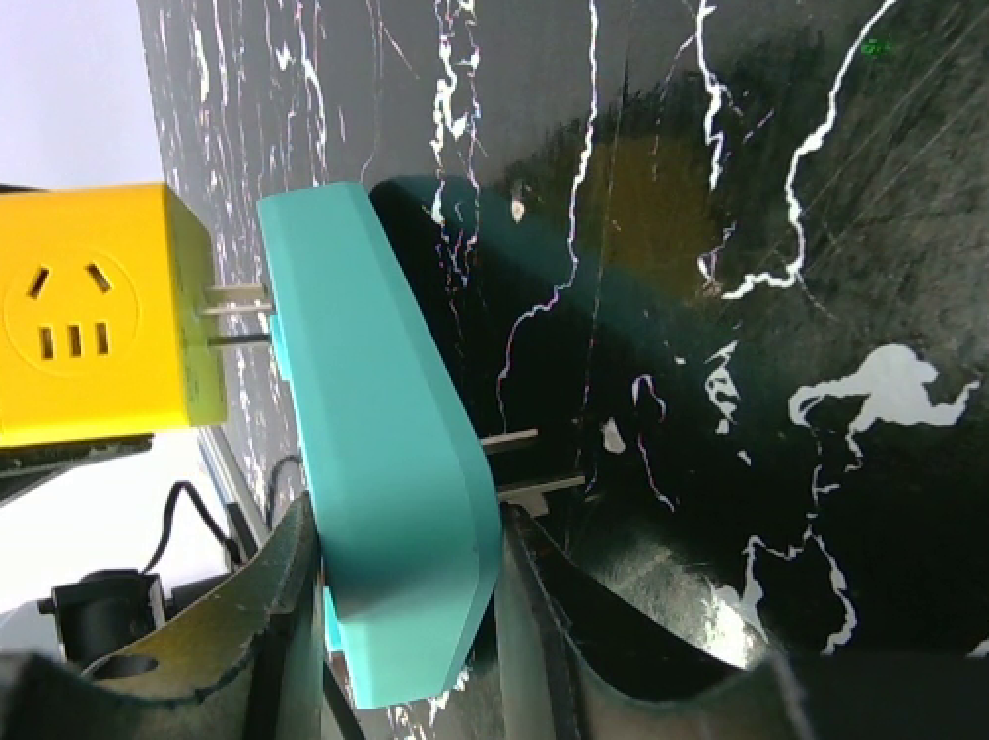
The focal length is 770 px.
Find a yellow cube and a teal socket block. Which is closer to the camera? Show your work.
Yellow cube: pixel (67, 335), depth ~ 17.8 cm
Teal socket block: pixel (404, 496), depth ~ 12.6 cm
Comparison: 12.6 < 17.8
Answer: teal socket block
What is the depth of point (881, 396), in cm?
8.8
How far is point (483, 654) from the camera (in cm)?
21.7
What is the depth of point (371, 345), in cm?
15.5
